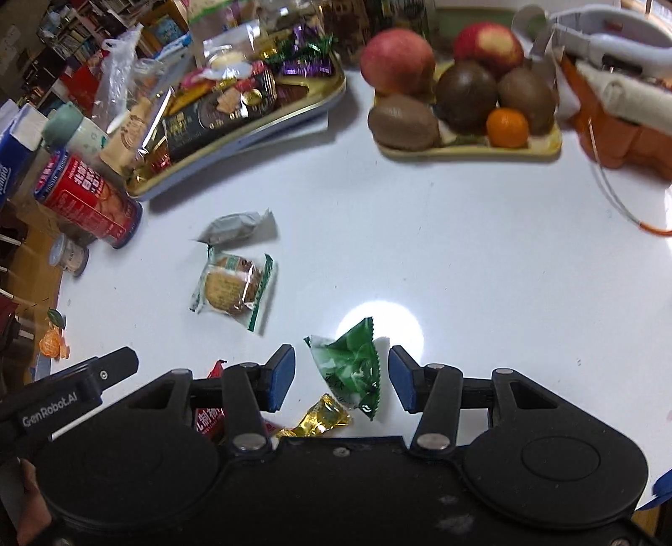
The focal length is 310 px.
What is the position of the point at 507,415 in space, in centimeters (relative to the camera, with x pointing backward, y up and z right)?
(-6.2, -3.3, 3.9)

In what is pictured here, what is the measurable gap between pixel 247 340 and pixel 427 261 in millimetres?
160

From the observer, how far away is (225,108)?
26.9 cm

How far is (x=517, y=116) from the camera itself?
0.215m

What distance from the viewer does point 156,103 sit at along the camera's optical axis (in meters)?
0.324

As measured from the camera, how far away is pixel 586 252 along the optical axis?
0.198 m

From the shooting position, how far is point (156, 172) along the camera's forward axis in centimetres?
30.4

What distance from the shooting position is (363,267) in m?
0.247

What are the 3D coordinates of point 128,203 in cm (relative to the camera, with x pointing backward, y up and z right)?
(-33.9, 9.5, -28.6)

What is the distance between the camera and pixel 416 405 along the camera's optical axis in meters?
0.092

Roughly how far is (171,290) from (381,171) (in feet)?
0.801

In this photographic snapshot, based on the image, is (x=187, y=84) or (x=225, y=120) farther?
(x=187, y=84)

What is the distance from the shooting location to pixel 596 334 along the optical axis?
0.579 feet

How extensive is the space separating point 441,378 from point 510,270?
165 mm

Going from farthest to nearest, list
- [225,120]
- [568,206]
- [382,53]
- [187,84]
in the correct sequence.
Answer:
[187,84]
[225,120]
[382,53]
[568,206]

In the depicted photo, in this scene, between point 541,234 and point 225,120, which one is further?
point 225,120

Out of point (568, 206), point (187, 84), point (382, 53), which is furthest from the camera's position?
point (187, 84)

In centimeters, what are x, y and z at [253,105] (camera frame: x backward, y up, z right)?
(-26.7, 16.6, -8.8)

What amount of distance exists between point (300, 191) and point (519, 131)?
0.690ft

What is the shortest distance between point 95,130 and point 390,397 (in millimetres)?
459

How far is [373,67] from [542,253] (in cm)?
22.5

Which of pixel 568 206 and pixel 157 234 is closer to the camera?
pixel 568 206

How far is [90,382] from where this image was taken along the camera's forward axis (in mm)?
120
